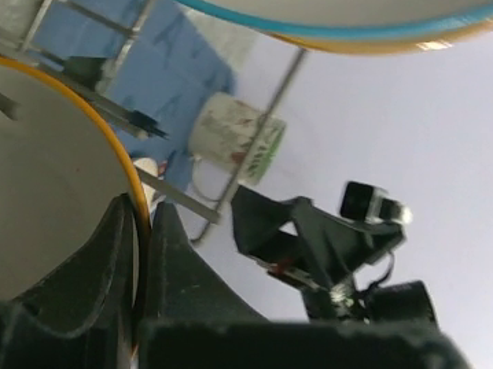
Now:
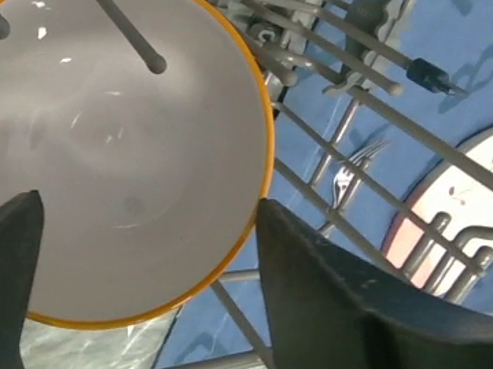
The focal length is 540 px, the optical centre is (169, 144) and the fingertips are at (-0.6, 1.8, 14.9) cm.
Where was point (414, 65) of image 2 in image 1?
[132, 115]
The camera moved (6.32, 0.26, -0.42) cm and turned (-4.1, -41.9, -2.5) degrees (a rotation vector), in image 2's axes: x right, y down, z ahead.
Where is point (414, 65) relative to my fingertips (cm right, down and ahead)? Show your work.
Match in image 1: (132, 115)
Lens distortion: small
With the camera's turn undone = (132, 115) rotated by (4.1, 41.9, 2.5) degrees = (595, 70)
Disparity in x = 595 − 414 = 181 px
Pixels from centre = 595 − 169 = 426 px
Depth = (focal length × move right − pixels from centre × move ahead) / disparity = (540 × 6.32 − 426 × (-0.42)) / 181 = (3412.8 − (-178.92)) / 181 = 3591.72 / 181 = 19.8 cm
Right of the camera = (x − centre x) × depth / focal length = (414 − 169) × 19.8 / 540 = 9.0 cm
Down from the camera = (y − centre y) × depth / focal length = (65 − 144) × 19.8 / 540 = -2.9 cm
From the fingertips = (right, down, depth) − fingertips = (9.0, -2.9, 19.8) − (-0.6, 1.8, 14.9) = (9.6, -4.7, 4.9) cm
Would closing now pinch that exact spot? no
